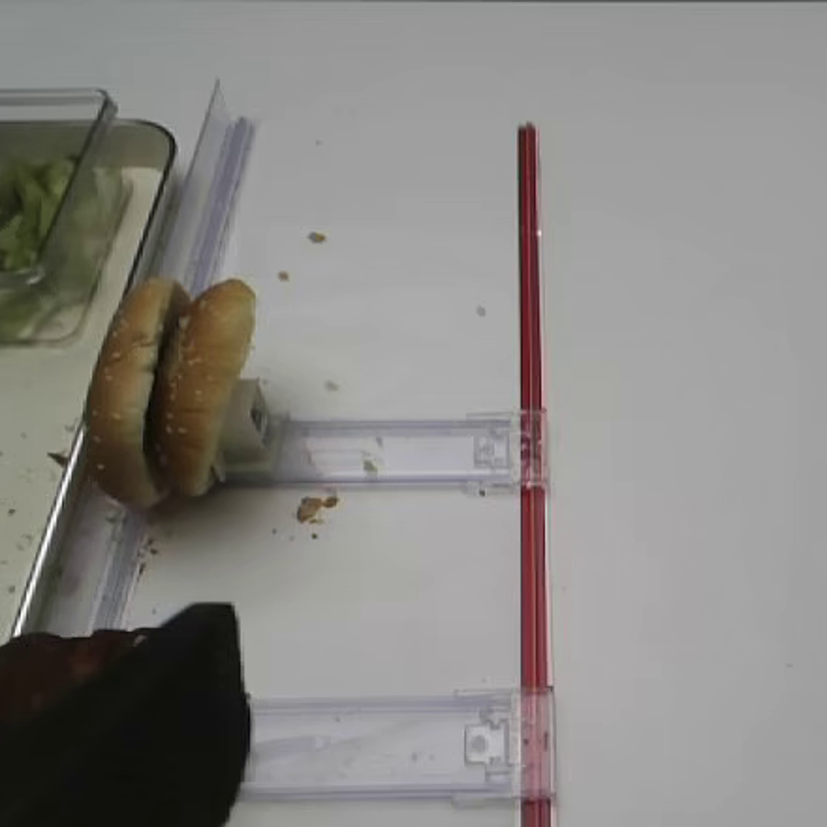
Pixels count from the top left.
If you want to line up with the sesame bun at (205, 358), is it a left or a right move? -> left
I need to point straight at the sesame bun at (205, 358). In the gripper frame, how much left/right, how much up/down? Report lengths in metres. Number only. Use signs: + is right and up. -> [-0.121, -0.026]
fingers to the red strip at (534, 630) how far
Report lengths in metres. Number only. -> 0.243
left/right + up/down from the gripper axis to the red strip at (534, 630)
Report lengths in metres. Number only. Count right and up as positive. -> [-0.003, -0.133]
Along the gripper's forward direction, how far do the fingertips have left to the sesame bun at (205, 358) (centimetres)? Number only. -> 21.8
